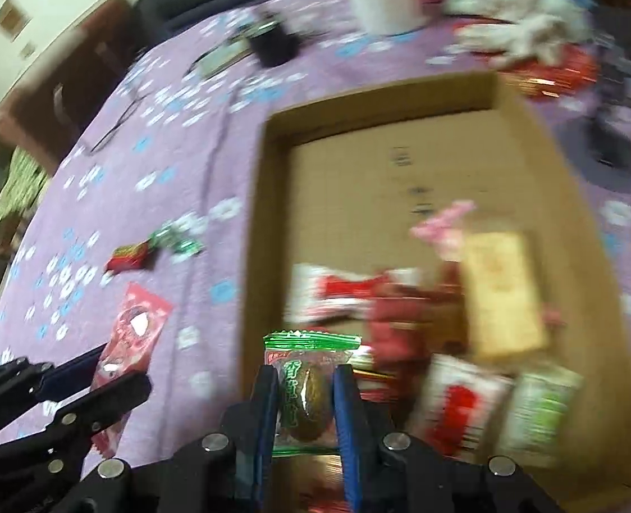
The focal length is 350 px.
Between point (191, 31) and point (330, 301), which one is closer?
point (330, 301)

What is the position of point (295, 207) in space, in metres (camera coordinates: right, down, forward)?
(-0.016, -0.038, 0.266)

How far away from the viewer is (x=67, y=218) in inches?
16.25

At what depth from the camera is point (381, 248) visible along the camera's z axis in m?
0.224

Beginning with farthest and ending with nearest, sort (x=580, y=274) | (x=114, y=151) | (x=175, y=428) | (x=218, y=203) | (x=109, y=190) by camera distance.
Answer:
(x=114, y=151), (x=109, y=190), (x=218, y=203), (x=175, y=428), (x=580, y=274)

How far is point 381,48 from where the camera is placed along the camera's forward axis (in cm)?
34.0

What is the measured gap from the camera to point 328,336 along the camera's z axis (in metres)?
0.130

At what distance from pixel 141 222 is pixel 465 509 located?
14.31 inches

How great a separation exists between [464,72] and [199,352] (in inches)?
11.83

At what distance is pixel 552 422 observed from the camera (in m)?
0.126

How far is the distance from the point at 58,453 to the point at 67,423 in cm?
1.5

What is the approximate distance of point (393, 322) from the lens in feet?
0.541

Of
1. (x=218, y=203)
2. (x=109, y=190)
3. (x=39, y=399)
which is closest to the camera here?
(x=39, y=399)

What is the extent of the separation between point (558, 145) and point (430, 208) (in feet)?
0.436

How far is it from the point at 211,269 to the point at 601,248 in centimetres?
27.2

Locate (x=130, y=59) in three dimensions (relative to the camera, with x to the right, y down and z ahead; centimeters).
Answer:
(-93.5, -104.2, 138.3)

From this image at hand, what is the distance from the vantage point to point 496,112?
0.819 ft

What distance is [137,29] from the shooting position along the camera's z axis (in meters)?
1.306

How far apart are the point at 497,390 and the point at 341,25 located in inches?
18.34

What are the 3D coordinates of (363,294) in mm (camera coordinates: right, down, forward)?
(27, 21, 194)

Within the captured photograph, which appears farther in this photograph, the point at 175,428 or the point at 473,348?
the point at 175,428

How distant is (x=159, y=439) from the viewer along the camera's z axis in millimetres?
208

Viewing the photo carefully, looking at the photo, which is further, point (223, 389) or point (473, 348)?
point (223, 389)
